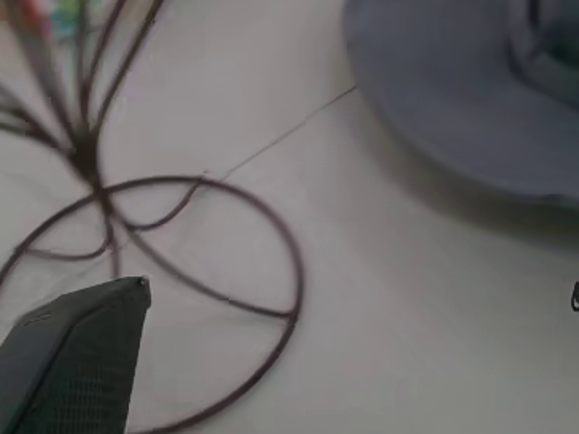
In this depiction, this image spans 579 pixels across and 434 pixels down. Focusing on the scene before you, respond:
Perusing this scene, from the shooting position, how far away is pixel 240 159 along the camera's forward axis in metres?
0.37

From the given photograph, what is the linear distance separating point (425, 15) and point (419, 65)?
0.168ft

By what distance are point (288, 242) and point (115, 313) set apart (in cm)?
23.6

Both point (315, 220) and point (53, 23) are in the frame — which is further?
point (53, 23)

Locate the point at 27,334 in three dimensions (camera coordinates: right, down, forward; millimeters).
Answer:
(-31, 14, 74)

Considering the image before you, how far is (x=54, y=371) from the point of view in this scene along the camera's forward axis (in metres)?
0.07

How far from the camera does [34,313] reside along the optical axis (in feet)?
0.26

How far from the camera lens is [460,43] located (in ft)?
1.25

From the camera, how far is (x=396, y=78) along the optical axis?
0.35 meters

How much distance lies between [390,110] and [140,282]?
24.4 centimetres

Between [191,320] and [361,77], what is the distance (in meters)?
0.16

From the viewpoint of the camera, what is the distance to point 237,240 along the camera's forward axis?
327 millimetres

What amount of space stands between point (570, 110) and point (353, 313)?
0.16 m

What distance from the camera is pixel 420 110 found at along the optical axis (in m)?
0.33

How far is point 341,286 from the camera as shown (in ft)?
0.99

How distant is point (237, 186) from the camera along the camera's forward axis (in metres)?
0.35

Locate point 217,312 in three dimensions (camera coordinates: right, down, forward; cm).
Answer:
(-3.4, 4.6, 29.8)

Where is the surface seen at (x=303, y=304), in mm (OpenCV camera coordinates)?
(6, 42, 296)

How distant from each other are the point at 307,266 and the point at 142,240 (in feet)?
0.29
